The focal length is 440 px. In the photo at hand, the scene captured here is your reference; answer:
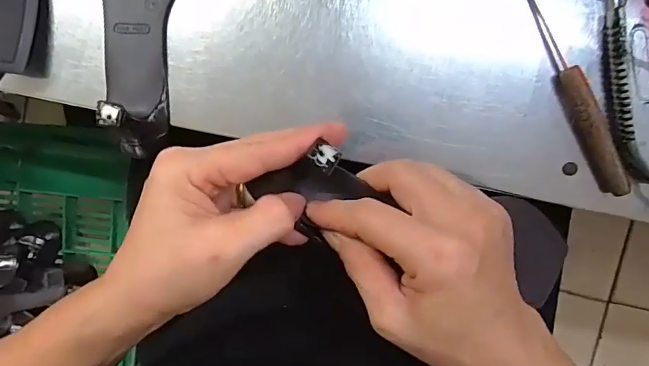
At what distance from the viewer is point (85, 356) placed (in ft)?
0.75

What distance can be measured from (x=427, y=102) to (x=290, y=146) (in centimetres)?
14.7

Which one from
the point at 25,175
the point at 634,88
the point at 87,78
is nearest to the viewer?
the point at 634,88

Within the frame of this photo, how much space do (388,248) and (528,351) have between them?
8.9 centimetres

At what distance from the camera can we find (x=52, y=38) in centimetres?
34.8

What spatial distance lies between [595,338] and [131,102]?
4.141 feet

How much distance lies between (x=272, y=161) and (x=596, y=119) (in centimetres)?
24.0

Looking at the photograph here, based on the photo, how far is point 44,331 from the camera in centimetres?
22.8

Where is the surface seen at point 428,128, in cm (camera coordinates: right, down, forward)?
(8.1, -4.2, 34.5)

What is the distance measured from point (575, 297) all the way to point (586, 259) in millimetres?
107

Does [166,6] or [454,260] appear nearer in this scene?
[454,260]

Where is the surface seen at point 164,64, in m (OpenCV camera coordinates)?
(-0.122, -0.090, 0.341)

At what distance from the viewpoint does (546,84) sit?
0.33 metres

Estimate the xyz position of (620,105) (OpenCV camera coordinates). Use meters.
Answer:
(0.217, -0.056, 0.323)

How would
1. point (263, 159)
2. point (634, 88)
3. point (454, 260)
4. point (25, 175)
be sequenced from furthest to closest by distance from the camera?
point (25, 175) → point (634, 88) → point (263, 159) → point (454, 260)

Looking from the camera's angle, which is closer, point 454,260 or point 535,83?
point 454,260

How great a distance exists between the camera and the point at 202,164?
22.2cm

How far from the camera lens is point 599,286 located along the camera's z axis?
116.3 cm

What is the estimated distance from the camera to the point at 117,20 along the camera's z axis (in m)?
0.34

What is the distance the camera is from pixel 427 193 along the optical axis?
8.80 inches

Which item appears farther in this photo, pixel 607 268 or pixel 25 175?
pixel 607 268

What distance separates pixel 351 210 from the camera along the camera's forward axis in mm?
226
